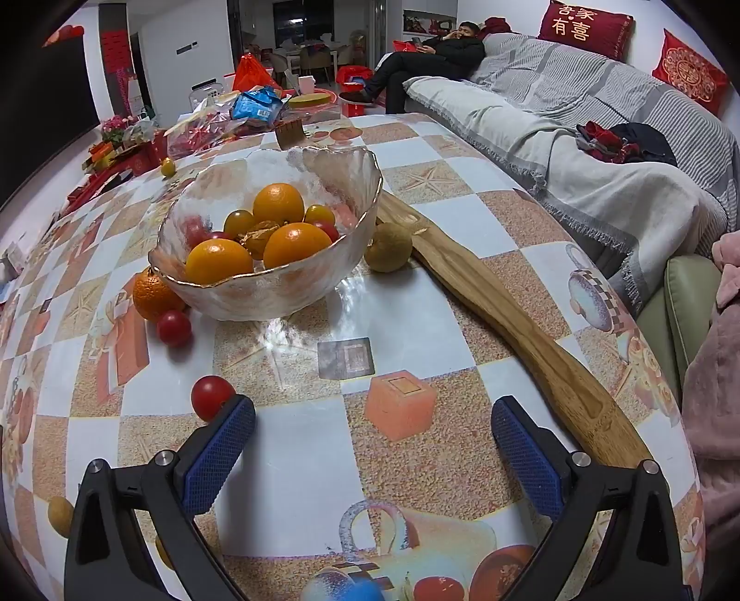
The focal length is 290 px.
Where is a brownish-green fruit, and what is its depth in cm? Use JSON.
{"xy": [388, 254], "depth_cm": 14.8}
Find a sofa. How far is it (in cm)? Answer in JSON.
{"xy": [577, 116], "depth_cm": 85.2}
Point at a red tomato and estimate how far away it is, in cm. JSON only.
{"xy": [174, 328], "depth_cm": 12.1}
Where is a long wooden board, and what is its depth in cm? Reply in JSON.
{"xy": [485, 296], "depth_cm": 13.5}
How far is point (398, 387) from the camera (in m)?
0.120
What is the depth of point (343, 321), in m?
0.140
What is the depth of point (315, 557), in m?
0.077
